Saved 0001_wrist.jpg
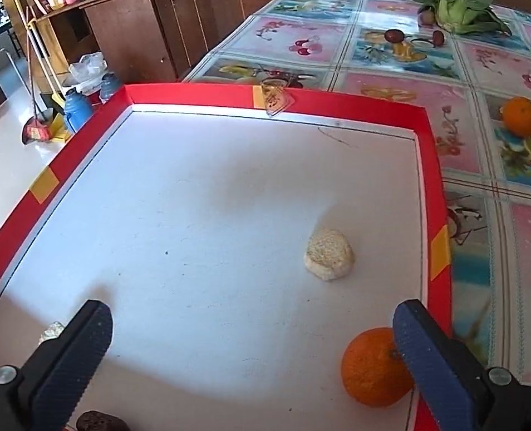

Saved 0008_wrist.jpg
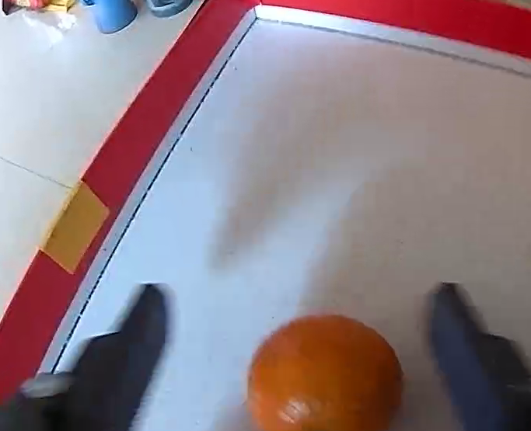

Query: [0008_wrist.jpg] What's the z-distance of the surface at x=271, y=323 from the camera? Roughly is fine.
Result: 13cm
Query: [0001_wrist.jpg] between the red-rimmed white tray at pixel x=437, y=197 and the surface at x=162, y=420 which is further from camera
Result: The red-rimmed white tray at pixel x=437, y=197
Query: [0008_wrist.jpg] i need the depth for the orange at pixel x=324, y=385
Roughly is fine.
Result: 10cm
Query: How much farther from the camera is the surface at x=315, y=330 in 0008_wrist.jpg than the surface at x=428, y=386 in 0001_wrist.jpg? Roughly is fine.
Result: 3cm
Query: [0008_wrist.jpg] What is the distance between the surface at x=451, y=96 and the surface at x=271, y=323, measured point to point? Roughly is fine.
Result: 10cm
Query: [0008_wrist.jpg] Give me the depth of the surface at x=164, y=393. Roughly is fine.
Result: 13cm
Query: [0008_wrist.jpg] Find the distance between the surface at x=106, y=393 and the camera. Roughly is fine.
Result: 8cm
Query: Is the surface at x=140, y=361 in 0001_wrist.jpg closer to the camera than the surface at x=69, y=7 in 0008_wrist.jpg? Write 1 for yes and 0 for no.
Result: 1
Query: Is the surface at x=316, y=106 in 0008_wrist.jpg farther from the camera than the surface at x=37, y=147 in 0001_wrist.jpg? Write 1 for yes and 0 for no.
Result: 0
